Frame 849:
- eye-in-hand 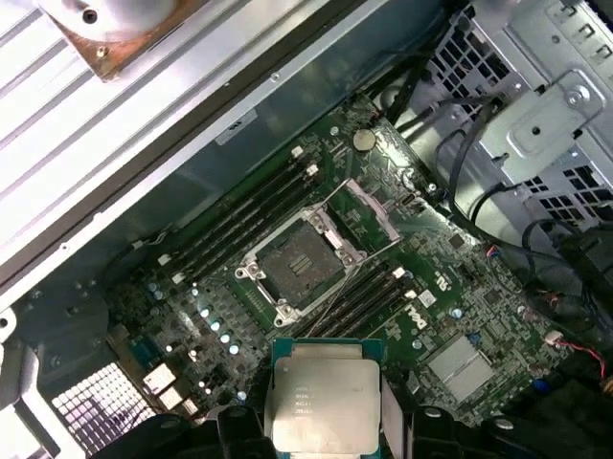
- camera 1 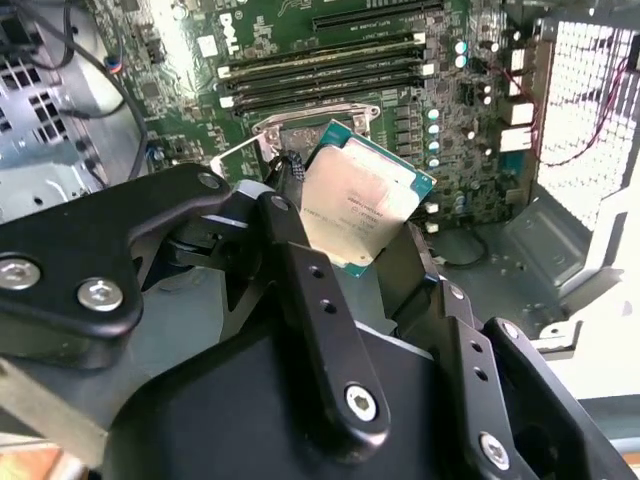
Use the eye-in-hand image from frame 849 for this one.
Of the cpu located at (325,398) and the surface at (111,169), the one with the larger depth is the surface at (111,169).
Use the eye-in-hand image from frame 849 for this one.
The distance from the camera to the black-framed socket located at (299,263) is 33.9 cm.
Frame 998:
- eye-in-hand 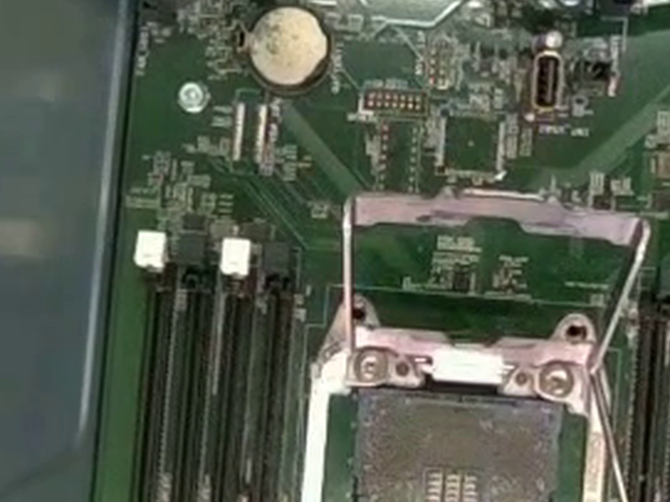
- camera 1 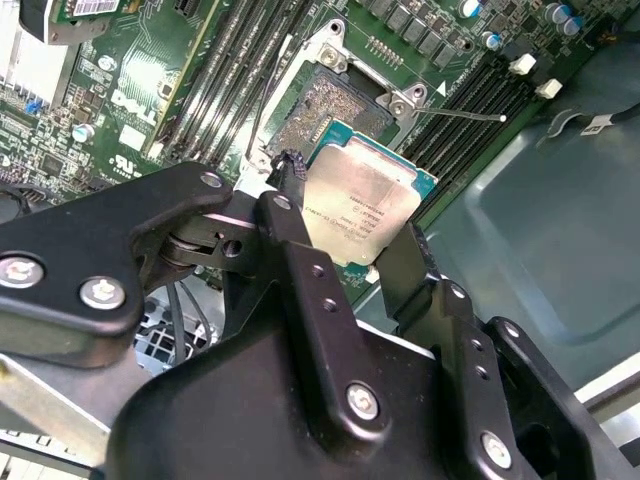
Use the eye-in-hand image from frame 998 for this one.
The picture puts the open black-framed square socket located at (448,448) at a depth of 24.7 cm.
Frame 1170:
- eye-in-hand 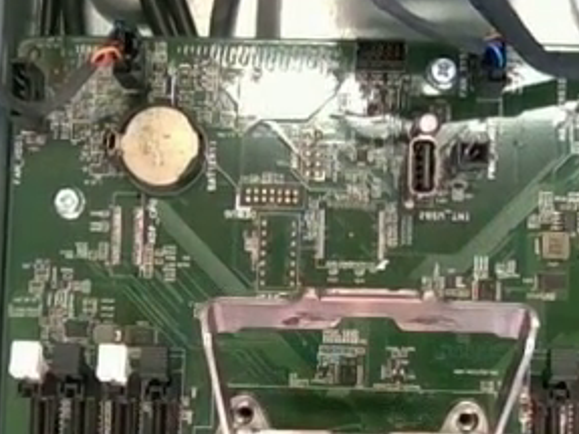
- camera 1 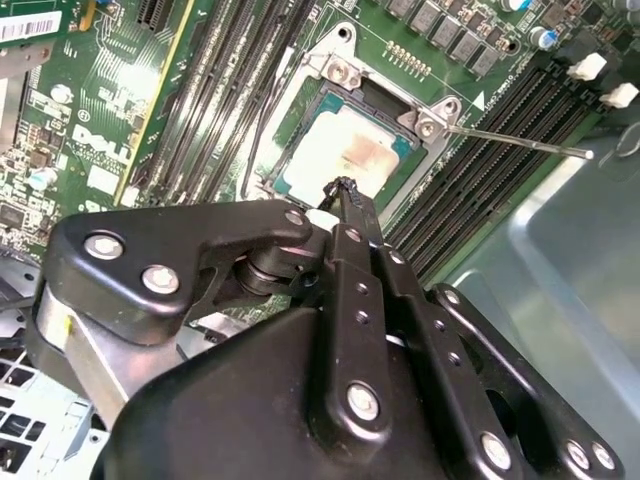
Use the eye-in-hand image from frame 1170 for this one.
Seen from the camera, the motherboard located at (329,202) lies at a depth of 20.6 cm.
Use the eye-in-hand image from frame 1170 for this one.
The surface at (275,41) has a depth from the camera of 21.4 cm.
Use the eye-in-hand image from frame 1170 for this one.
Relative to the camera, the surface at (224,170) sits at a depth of 20.9 cm.
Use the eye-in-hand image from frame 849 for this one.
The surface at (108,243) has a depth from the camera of 25.0 cm.
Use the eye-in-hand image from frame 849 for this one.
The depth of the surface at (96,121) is 36.6 cm.
